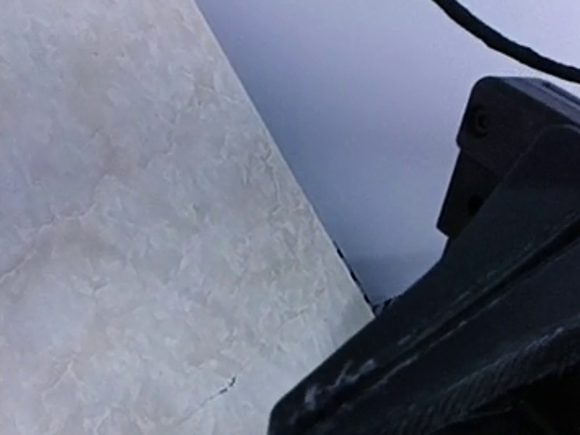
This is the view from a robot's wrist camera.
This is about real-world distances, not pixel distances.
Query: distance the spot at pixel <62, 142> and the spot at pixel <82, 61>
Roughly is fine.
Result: 8 centimetres
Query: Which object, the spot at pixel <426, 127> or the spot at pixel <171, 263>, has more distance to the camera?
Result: the spot at pixel <426, 127>
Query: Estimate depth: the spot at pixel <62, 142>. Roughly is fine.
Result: 33 centimetres
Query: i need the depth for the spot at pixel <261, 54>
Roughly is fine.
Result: 61 centimetres
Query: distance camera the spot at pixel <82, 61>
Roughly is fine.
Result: 37 centimetres
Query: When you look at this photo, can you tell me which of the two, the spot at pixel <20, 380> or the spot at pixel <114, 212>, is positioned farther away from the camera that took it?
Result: the spot at pixel <114, 212>
